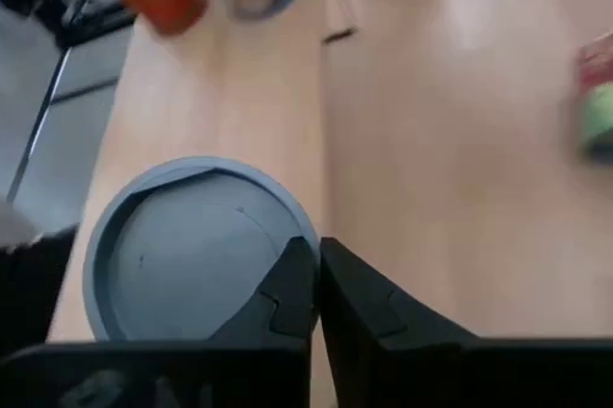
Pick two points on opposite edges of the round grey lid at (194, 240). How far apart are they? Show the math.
Real size ≈ 6.3 cm
Opposite edges: (89, 320), (274, 181)
Size in the image = √((274 − 89)² + (320 − 181)²) = 231 px
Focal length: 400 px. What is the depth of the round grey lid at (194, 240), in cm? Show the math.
Depth = focal length × real size ÷ size in the image = 400 × 6.3 ÷ 231 = 10.9 cm
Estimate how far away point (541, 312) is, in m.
0.284
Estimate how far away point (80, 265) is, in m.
0.274
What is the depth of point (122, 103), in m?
0.349
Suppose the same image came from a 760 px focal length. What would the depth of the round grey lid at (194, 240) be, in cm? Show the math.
Depth = focal length × real size ÷ size in the image = 760 × 6.3 ÷ 231 = 20.7 cm
